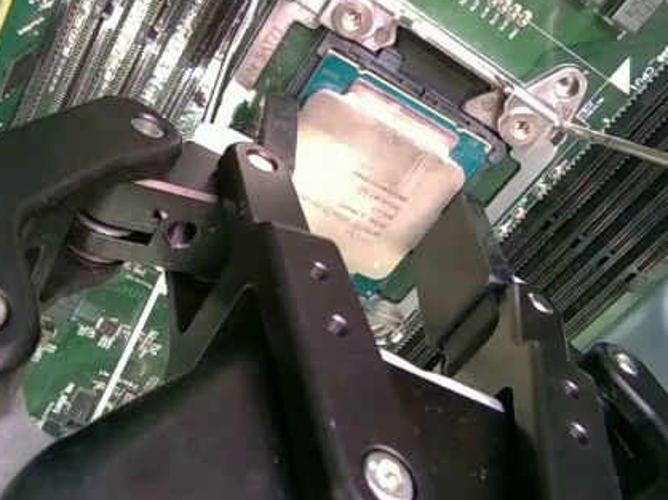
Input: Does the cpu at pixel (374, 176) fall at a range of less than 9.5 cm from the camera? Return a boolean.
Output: false
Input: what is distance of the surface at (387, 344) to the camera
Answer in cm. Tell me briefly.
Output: Approximately 18.7 cm.
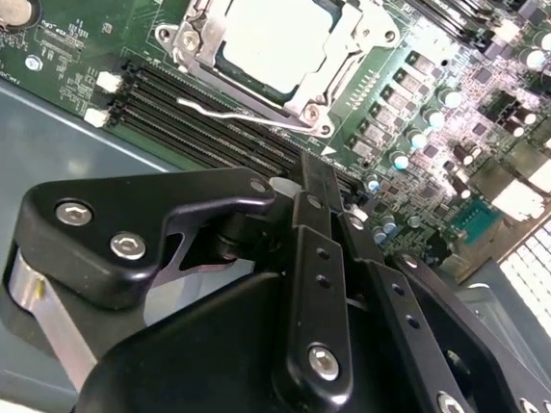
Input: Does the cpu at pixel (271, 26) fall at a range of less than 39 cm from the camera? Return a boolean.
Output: true
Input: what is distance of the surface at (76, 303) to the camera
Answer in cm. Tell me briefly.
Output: Approximately 7.0 cm.
